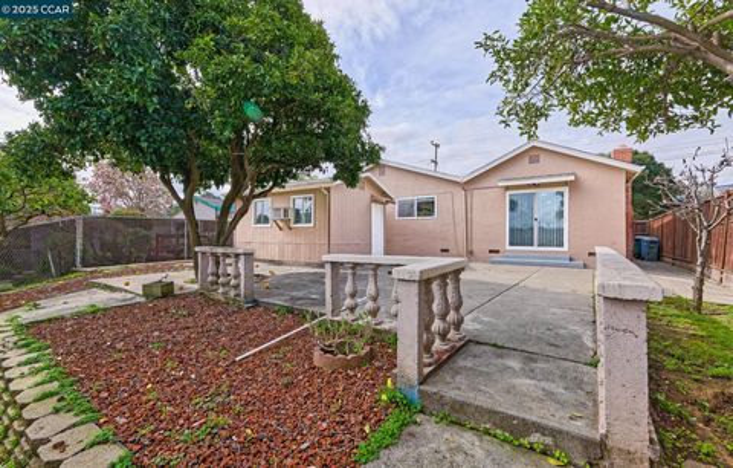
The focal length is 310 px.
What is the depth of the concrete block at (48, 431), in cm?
223.0
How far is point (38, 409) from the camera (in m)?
2.46
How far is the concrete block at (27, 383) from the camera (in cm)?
288.3
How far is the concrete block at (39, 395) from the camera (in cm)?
268.8
